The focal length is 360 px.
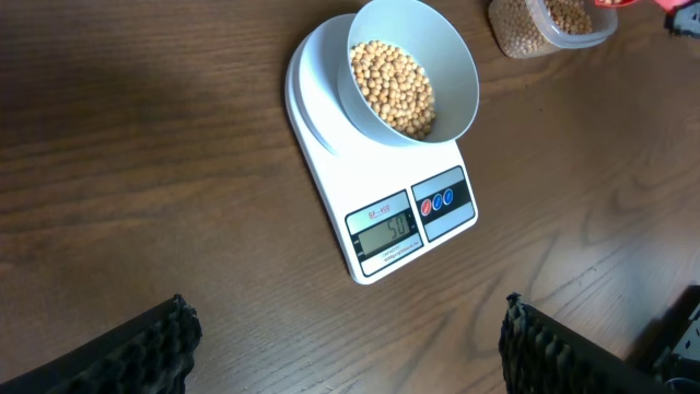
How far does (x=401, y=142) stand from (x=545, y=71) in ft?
1.139

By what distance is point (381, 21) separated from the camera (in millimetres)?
290

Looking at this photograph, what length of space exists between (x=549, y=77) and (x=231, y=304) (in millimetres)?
494

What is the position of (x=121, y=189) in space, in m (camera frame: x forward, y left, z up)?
(0.245, 0.160, 0.005)

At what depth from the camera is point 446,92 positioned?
31.6 centimetres

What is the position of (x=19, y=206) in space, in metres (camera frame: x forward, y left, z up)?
(0.219, 0.208, -0.006)

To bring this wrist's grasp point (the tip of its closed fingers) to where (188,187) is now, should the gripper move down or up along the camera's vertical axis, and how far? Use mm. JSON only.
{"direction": "up", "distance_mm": 41}

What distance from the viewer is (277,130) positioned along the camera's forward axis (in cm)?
30.2

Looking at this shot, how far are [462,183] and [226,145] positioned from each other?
0.734 ft

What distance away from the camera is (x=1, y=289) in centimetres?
20.9

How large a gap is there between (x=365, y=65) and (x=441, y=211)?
15.1cm

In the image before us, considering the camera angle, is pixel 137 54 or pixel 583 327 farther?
pixel 583 327

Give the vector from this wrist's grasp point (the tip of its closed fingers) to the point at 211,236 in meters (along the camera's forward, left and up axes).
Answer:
(0.169, 0.105, 0.004)

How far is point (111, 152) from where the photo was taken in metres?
0.246

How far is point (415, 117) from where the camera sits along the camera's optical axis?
30.8cm

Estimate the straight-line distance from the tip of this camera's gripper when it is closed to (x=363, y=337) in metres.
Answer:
0.225

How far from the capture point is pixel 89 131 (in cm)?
24.2

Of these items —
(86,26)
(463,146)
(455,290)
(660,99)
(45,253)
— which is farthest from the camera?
(660,99)

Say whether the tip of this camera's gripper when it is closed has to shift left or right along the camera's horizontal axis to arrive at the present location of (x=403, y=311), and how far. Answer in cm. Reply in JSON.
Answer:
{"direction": "right", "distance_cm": 4.7}

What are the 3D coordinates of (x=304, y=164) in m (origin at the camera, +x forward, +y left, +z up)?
(0.307, 0.042, 0.028)

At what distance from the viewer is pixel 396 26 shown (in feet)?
0.987

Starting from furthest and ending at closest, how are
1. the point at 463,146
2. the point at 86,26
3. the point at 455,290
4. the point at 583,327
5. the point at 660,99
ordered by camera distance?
the point at 660,99 → the point at 583,327 → the point at 463,146 → the point at 455,290 → the point at 86,26

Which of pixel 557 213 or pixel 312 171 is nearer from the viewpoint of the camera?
pixel 312 171

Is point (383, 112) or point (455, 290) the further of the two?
point (455, 290)

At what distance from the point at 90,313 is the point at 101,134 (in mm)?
120

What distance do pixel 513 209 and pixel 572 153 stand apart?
5.99 inches

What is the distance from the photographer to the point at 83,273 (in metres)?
0.227
